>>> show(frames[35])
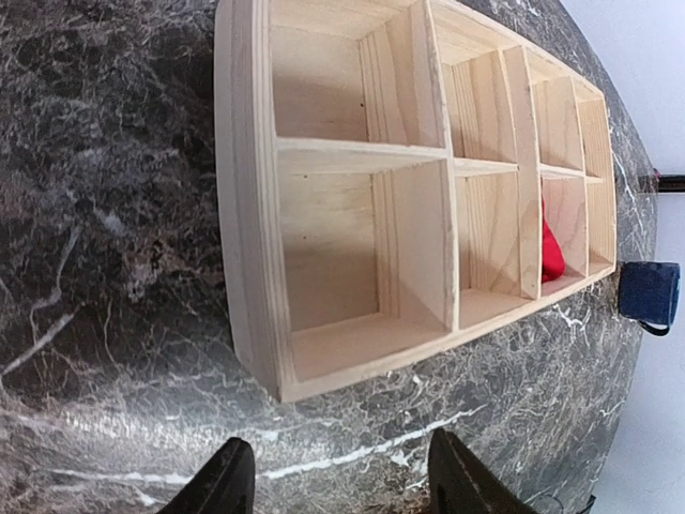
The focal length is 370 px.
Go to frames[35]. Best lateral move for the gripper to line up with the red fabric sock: right.
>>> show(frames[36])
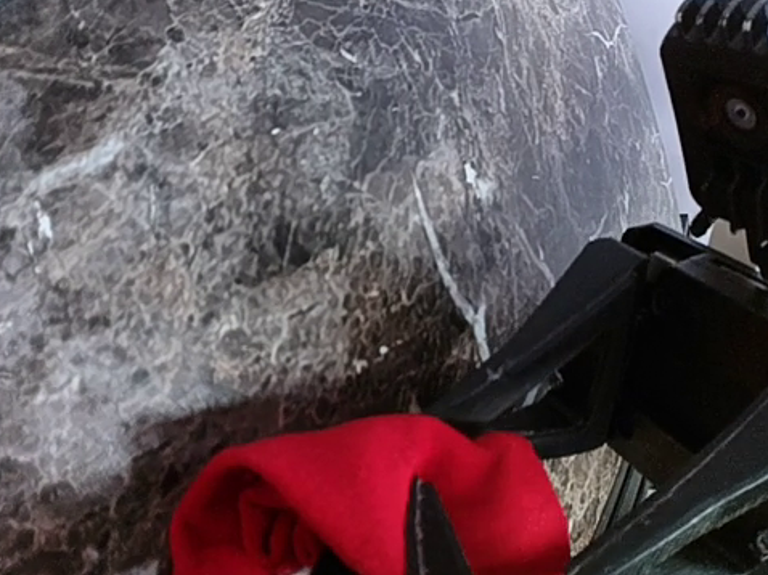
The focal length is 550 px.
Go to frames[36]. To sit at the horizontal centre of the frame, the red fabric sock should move right.
